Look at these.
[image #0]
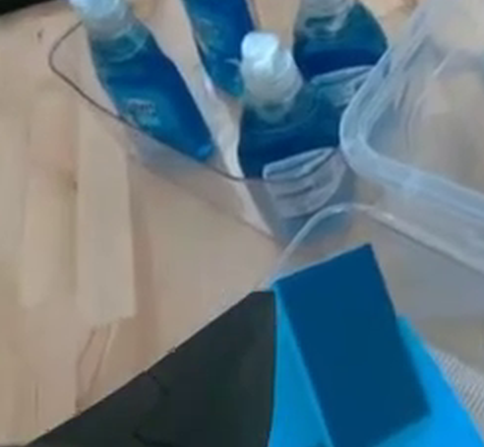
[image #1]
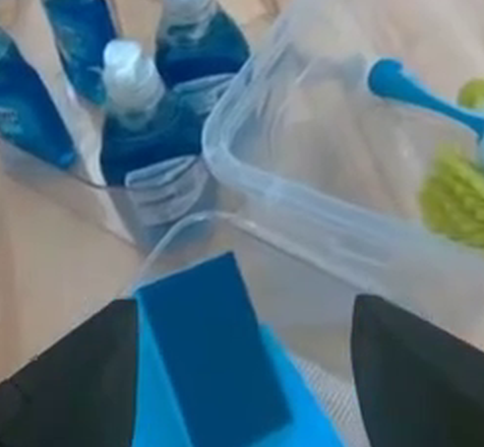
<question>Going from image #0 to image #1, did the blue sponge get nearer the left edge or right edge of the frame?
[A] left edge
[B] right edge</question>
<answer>[A] left edge</answer>
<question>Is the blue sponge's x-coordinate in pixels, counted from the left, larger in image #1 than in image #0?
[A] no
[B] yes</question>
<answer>[A] no</answer>
